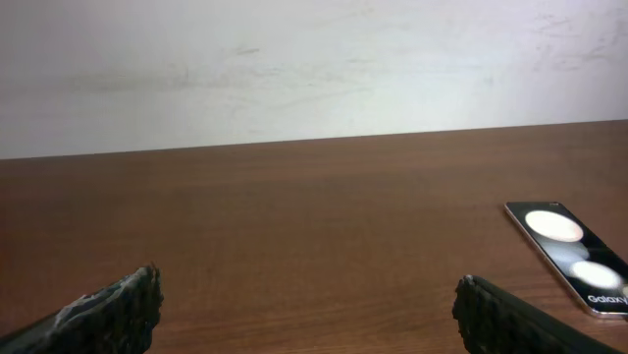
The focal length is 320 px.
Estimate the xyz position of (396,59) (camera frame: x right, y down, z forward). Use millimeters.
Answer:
(147, -210, 568)

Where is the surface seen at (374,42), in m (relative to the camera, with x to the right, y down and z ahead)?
(0.103, -0.233, 0.551)

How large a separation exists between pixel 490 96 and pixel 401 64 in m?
0.197

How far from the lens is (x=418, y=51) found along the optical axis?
56.6 centimetres

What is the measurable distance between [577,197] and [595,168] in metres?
0.112

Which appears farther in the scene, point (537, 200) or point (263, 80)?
point (263, 80)

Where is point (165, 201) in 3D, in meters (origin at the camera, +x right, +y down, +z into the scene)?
(-0.214, 0.034, 0.454)

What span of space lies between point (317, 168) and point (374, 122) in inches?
6.89

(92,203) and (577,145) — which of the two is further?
(577,145)

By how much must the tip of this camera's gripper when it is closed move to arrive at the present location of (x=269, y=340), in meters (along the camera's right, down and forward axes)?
(-0.037, 0.103, 0.170)

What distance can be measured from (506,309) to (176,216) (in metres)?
0.415

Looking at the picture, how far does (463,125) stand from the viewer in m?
0.643

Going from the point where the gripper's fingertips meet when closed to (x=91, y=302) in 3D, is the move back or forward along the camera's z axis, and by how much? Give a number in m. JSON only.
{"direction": "back", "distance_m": 0.023}

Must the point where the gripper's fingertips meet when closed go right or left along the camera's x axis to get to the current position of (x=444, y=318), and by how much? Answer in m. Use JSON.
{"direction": "right", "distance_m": 0.115}

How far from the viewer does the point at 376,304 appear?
0.294 meters

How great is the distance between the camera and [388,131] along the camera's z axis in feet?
2.076

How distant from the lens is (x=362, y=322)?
0.278 meters

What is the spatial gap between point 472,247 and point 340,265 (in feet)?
0.497

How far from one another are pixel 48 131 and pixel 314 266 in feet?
1.836

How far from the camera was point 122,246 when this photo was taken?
14.62 inches

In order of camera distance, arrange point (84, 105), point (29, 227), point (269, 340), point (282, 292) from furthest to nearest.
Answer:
point (84, 105) > point (29, 227) > point (282, 292) > point (269, 340)

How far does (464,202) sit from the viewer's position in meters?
0.431

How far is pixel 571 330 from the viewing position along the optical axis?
0.063m

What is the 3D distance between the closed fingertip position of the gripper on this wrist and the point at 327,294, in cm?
22.5

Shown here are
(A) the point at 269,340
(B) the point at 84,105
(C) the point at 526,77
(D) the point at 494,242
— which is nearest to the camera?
(A) the point at 269,340

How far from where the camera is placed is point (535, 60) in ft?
1.946

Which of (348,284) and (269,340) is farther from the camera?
(348,284)
